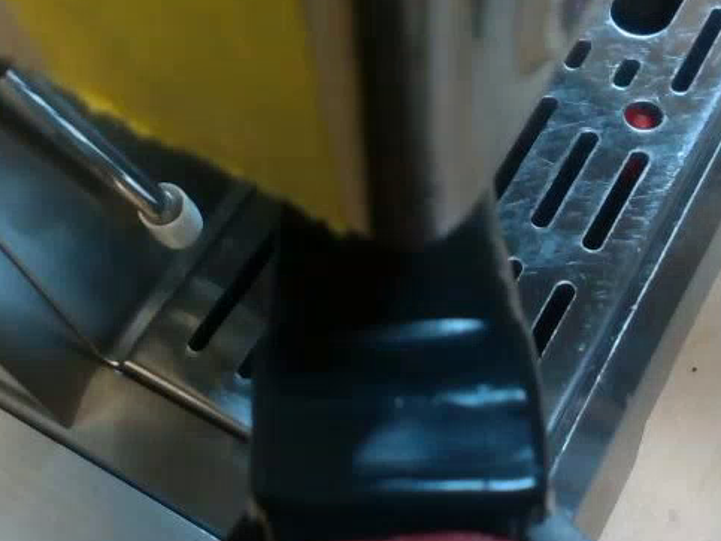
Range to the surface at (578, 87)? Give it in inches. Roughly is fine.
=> ~11 in.
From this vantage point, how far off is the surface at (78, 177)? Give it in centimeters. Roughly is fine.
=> ~20 cm.
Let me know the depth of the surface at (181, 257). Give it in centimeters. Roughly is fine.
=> ~25 cm.
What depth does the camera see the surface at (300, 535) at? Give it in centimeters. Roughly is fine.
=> ~8 cm.
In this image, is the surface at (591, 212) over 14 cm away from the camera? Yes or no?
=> Yes.
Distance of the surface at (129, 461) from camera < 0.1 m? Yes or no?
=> No.
